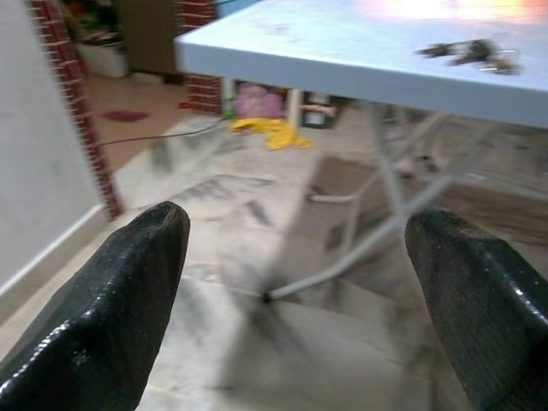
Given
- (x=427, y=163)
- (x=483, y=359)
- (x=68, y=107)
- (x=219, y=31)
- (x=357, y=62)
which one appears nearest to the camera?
(x=483, y=359)

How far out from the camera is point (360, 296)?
1017mm

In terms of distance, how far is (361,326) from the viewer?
0.94 metres

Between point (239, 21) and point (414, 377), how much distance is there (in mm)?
874

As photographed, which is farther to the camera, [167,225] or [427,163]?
[427,163]

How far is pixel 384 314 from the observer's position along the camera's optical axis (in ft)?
3.19

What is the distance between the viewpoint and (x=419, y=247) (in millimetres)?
95

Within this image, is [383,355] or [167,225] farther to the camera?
[383,355]

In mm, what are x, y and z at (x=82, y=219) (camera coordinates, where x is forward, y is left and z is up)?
(1138, 628, -57)

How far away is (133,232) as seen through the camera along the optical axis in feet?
0.25

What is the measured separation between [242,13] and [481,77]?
1.349 ft

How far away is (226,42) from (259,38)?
0.162ft

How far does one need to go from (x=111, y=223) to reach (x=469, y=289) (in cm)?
132.7

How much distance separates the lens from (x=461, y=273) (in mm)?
75

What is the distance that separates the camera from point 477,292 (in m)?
0.07

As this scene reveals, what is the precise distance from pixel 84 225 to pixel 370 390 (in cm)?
97.6

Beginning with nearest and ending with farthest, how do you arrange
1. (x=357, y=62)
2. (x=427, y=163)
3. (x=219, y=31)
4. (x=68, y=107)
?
(x=357, y=62) → (x=219, y=31) → (x=427, y=163) → (x=68, y=107)

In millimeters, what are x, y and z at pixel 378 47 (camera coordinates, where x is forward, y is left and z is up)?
(468, -141, 208)

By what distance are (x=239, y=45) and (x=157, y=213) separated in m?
0.44

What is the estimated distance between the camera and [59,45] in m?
0.92

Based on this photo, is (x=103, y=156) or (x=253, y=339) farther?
(x=103, y=156)

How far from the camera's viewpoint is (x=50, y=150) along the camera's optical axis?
978 mm

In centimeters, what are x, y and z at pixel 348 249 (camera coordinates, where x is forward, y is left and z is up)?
(114.3, -24.2, -15.6)
